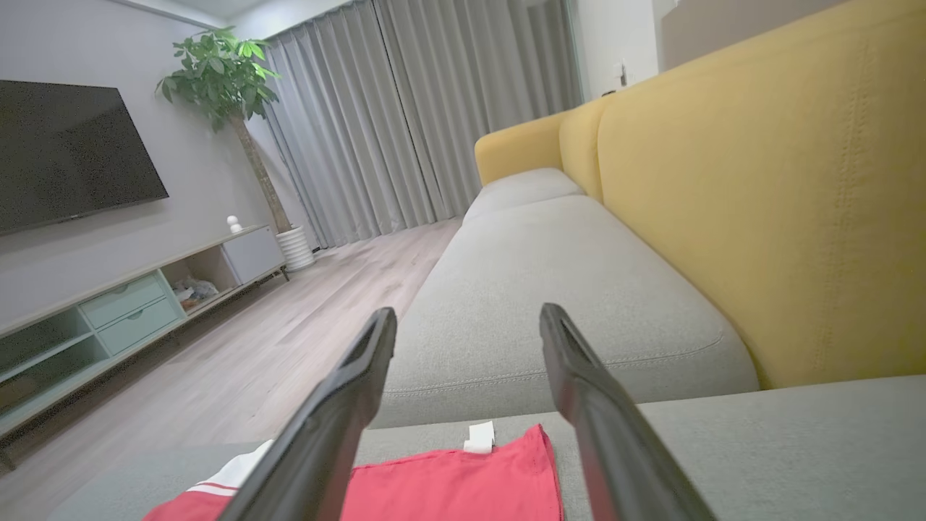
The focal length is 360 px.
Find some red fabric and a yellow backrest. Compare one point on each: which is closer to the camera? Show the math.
Red fabric: at (448, 485), depth: about 29.2 cm
Yellow backrest: at (763, 143), depth: about 39.0 cm
Depths: 29.2 < 39.0
Answer: red fabric
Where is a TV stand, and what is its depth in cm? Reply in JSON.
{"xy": [72, 342], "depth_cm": 152.3}
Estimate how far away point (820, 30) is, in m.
0.34
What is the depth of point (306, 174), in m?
3.59
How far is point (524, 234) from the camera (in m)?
0.98
